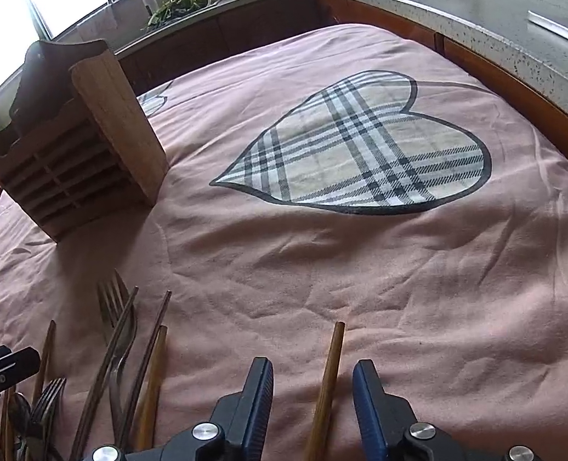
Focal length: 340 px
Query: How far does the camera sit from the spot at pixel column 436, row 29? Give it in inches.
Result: roughly 13.2 inches
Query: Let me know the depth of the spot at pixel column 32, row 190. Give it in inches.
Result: roughly 9.8 inches
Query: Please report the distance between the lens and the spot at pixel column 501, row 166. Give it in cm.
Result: roughly 17.8 centimetres
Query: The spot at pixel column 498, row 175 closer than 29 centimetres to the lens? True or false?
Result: true
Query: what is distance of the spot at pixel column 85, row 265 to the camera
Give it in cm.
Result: roughly 24.8 centimetres
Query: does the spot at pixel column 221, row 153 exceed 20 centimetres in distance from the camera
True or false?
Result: true
